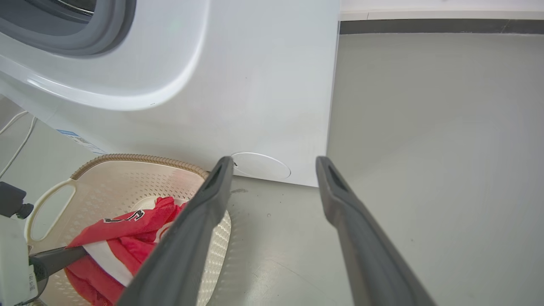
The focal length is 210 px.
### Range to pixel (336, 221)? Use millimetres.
84 millimetres

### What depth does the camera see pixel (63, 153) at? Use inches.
25.1 inches

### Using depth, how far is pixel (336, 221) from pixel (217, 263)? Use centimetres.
33.5 centimetres

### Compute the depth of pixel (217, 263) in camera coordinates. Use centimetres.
35.2 centimetres

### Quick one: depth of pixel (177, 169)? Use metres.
0.355 metres

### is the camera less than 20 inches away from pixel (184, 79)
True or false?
True

